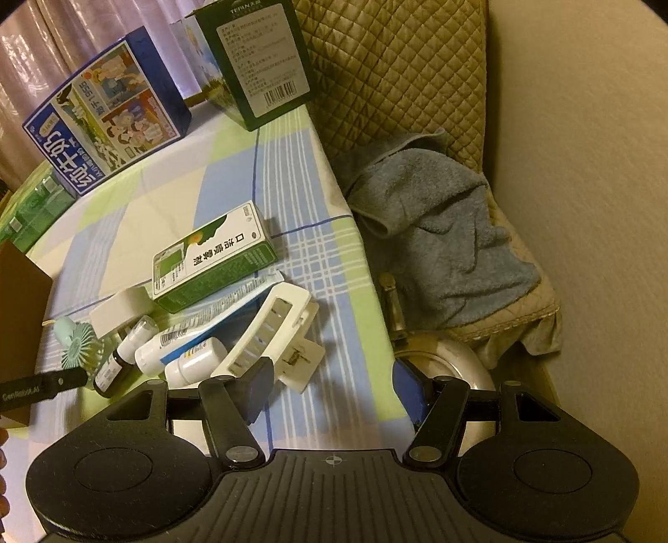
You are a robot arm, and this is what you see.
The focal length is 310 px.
### Estimate, in the real 3D scene, the distance from the point at (400, 369) to the point at (471, 112).
The 3D distance between the point at (400, 369) and the point at (471, 112) comes to 67.9 cm.

### Estimate the extra distance from the camera to the point at (240, 333) compared with the point at (400, 369).
The front-to-back separation from the point at (400, 369) back to the point at (240, 333) is 11.1 cm.

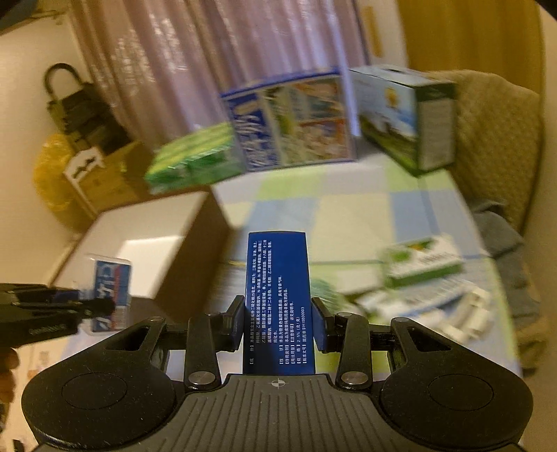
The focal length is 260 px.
### Estimate, in the real 3D scene, the distance from the point at (286, 243) to the point at (271, 62).
The 3D distance between the point at (286, 243) and the point at (271, 62) comes to 148.4 cm.

### Estimate the extra distance from the camera to the point at (271, 62) compared with the point at (436, 160).
The front-to-back separation from the point at (436, 160) back to the point at (271, 62) is 76.5 cm.

